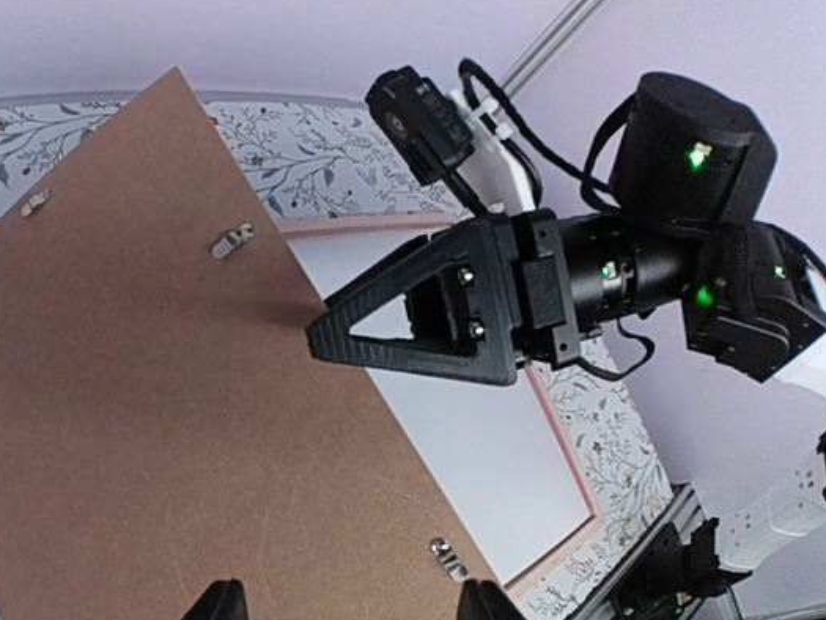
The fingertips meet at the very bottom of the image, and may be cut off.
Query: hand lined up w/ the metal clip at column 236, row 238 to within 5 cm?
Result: no
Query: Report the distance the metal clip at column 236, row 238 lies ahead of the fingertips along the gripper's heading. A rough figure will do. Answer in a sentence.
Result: Moving straight along its axis, the tool tip reaches the level of the metal clip at column 236, row 238 after 19 cm.
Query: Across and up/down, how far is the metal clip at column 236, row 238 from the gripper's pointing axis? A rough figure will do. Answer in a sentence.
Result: The sideways and vertical offset from the gripper's axis to the metal clip at column 236, row 238 is 6 cm left and 2 cm up.
